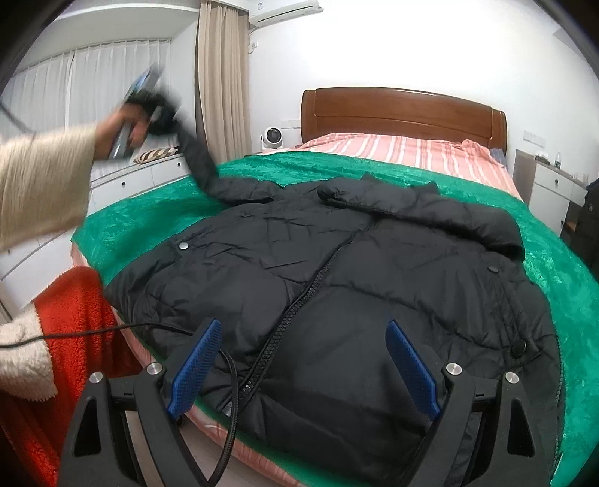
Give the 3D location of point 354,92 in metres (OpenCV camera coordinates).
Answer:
(0.454, -1.406, 1.597)

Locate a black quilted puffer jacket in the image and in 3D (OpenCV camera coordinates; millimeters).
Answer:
(337, 285), at (28, 24, 178)

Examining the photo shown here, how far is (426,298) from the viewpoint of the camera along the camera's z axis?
16.2 cm

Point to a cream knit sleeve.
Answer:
(41,180)

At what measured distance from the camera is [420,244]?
0.700 ft

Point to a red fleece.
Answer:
(75, 318)

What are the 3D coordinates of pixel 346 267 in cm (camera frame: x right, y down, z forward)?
(3.8, 1.1, 19.4)

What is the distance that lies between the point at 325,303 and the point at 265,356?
0.06 m

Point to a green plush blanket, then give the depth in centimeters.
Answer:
(150,210), 53.7 centimeters

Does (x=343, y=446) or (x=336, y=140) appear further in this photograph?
(x=336, y=140)

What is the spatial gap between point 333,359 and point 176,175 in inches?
92.85

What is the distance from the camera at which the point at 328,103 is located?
1.75m

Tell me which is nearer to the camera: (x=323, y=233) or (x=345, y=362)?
(x=345, y=362)

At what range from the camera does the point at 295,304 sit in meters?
0.17

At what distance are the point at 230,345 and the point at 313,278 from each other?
0.09 metres

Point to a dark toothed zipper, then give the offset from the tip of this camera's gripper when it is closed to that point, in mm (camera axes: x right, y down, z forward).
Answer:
(300, 300), offset (-3, -1, 49)

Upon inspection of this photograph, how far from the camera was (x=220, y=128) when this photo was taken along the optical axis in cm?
203.1

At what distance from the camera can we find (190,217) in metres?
0.46

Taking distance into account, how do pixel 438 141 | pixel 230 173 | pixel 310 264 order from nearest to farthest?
pixel 310 264 < pixel 230 173 < pixel 438 141

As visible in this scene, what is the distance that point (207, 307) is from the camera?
0.592 ft

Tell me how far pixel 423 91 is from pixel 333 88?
2.651 ft

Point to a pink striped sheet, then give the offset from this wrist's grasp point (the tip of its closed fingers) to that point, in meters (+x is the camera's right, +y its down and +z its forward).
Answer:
(404, 150), offset (0.692, -0.740, 1.196)

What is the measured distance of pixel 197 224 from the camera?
33.4cm
